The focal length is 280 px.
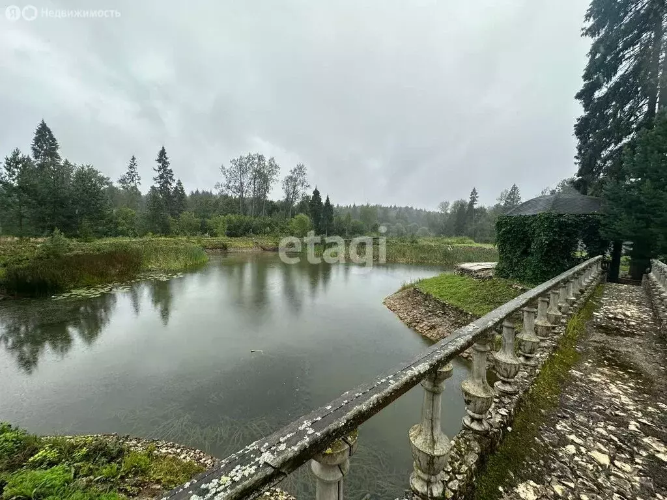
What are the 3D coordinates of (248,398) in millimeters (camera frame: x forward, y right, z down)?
(5422, -1665, 2915)

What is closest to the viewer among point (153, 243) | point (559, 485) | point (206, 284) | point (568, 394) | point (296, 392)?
point (559, 485)

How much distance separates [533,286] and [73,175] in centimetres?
4458

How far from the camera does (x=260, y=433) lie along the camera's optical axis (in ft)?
14.8

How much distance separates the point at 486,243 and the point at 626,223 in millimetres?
38577

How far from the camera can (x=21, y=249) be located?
14.4 metres

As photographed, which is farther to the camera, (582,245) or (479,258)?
(479,258)

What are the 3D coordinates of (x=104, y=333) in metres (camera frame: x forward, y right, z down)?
(8.17, -6.76, 2.47)

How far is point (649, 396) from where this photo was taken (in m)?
2.68

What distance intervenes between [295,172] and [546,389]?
159ft

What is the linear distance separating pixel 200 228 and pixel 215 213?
596 cm

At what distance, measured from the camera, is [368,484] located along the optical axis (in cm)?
374

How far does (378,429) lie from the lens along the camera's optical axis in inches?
189

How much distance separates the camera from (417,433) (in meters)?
1.48

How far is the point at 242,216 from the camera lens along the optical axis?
4053 centimetres

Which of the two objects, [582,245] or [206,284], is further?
[206,284]

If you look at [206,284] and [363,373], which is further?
[206,284]

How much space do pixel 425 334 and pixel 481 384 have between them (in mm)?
7738

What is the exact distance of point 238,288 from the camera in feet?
48.0

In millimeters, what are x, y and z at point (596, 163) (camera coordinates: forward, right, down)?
(13664, 13006, -4293)

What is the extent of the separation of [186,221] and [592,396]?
136 feet

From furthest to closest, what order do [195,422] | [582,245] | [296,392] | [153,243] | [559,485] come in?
[153,243]
[582,245]
[296,392]
[195,422]
[559,485]

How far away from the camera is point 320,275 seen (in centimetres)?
1925
